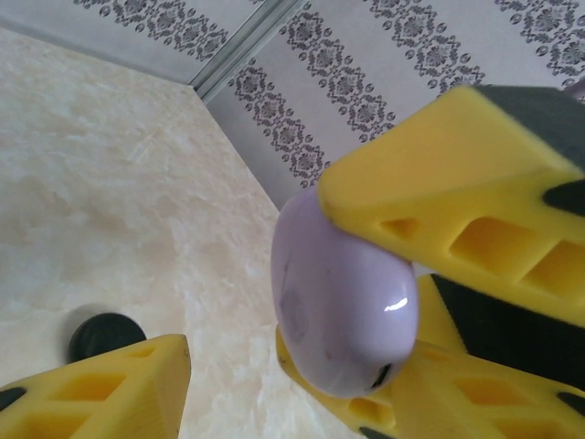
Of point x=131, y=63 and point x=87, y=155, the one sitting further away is point x=131, y=63.
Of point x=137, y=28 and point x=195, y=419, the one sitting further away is point x=137, y=28.
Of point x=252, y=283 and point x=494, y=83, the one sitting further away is point x=494, y=83.
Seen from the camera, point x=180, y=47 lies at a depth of 23 inches.
